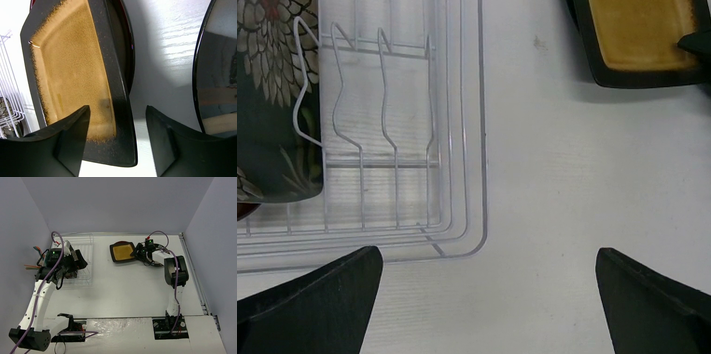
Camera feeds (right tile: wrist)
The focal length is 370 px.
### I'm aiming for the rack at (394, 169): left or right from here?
Easy: left.

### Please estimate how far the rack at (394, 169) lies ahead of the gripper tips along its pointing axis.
The rack at (394, 169): 17.8 centimeters.

